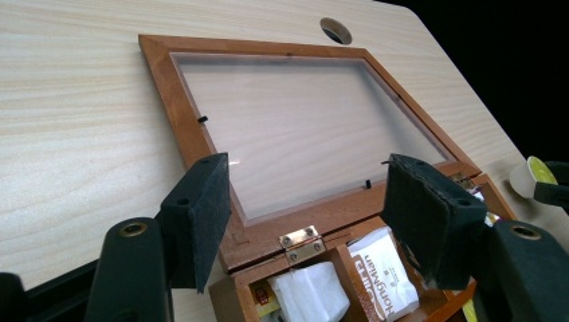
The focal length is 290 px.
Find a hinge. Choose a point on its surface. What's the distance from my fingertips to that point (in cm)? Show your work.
Where the fingertips would meet: at (310, 177), depth ~ 11.2 cm
Hinge: at (301, 242), depth ~ 15.7 cm
Forward = object depth - fingertip depth = 15.7 - 11.2 = 4.5 cm
Right of the fingertips ~ -0.1 cm
Down from the fingertips ~ 3.7 cm
Total distance = sqrt(forward**2 + right**2 + down**2) = sqrt(4.5**2 + (-0.1)**2 + 3.7**2) = 5.8 cm
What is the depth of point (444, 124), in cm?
38.9
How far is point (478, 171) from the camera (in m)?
0.27
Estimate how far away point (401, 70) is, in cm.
41.1
